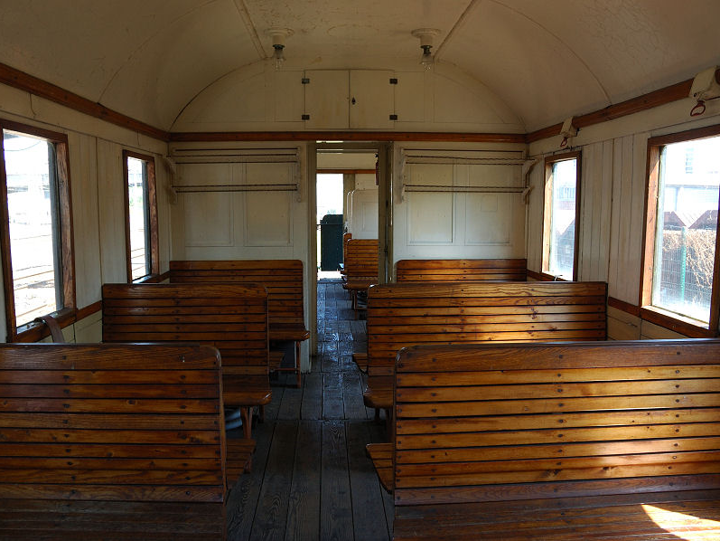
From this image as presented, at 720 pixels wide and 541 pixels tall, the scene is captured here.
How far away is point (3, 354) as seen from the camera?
9.28 feet

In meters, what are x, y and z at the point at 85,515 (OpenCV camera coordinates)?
(-1.37, 1.22, 2.84)

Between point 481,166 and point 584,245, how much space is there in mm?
2202

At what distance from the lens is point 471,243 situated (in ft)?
25.5

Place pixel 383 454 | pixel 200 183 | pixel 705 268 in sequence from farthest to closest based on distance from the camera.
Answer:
pixel 200 183
pixel 705 268
pixel 383 454

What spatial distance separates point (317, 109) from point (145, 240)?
2649 mm

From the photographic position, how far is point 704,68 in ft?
13.1

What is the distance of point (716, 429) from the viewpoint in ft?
9.96

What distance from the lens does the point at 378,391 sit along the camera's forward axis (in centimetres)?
448

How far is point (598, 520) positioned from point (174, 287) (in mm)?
3644

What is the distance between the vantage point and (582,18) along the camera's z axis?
14.9 ft

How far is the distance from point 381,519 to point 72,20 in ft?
12.9

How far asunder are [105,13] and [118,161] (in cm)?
173

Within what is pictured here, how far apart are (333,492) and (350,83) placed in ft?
16.5

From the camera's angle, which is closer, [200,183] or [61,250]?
[61,250]

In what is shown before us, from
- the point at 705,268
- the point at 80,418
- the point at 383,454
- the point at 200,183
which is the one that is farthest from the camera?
the point at 200,183

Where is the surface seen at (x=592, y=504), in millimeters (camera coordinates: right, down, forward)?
(1183, 1190, 2938)

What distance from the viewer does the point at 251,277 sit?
7.28 meters

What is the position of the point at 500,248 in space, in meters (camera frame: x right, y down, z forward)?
(1.91, -0.30, 7.80)

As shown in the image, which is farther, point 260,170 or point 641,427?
point 260,170

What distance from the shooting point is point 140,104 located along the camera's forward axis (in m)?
5.87

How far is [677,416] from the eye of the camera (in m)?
2.99

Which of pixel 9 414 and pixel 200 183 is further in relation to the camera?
pixel 200 183
